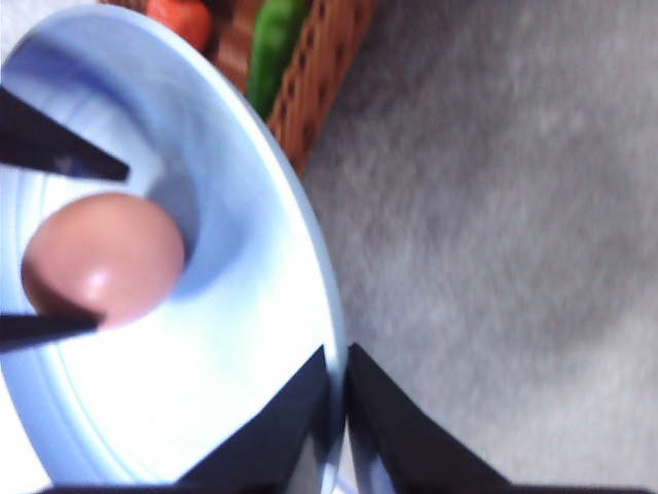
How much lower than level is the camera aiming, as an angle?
approx. 54 deg
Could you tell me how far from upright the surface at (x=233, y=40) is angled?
approx. 89 deg
